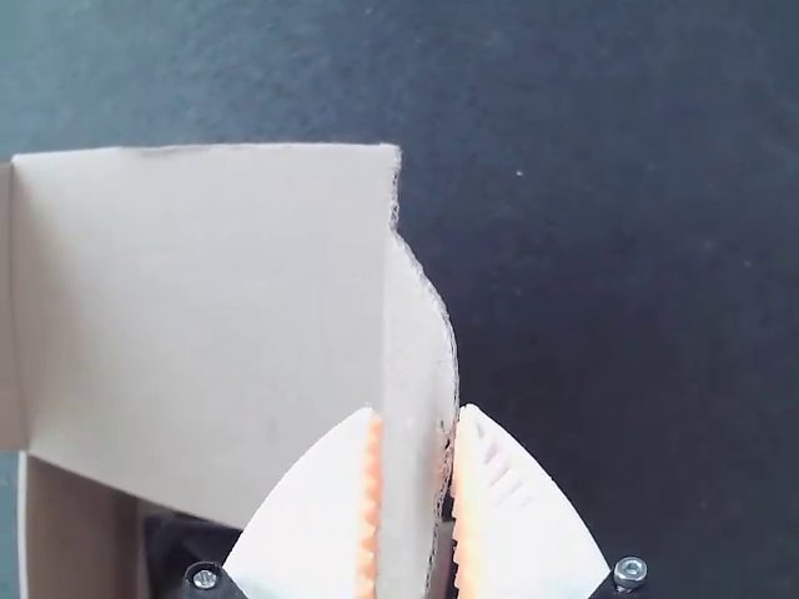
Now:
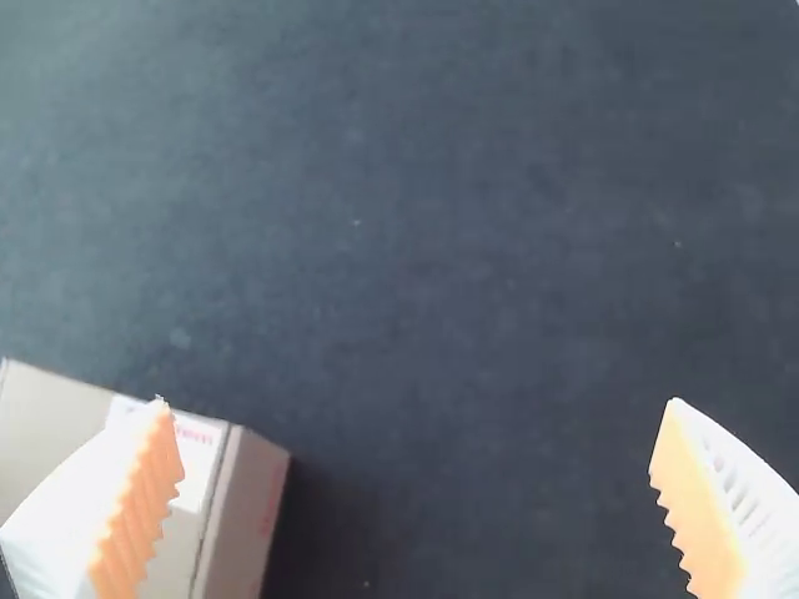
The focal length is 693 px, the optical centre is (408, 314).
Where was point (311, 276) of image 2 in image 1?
[464, 259]
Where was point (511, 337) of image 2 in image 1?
[752, 343]
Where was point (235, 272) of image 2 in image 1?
hidden
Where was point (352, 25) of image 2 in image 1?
out of view
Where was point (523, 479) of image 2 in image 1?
[764, 539]
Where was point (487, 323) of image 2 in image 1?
[721, 324]
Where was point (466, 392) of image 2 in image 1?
[698, 427]
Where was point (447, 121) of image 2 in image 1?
[624, 19]
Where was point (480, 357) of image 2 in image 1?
[714, 375]
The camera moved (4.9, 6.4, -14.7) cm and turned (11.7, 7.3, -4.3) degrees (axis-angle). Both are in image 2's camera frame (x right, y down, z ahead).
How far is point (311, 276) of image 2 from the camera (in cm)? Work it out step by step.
Same point in image 1: (464, 259)
Lens distortion: small
Without the rotation = (464, 259) rotated by (-11.7, -7.3, 4.3) degrees = (374, 402)
Shift in y = 402 - 276 = 126 px
Pixels from centre = 402 - 314 = 88 px
Depth = (focal length * move down - pixels from centre * move ahead) / shift = (693 * 6.4 - 88 * (-14.7)) / 126 = (4435.2 - (-1293.6)) / 126 = 5728.8 / 126 = 45.5 cm
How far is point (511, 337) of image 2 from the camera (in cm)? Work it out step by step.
Same point in image 1: (752, 343)
Lens distortion: too large to triangulate
Depth: about 42.0 cm
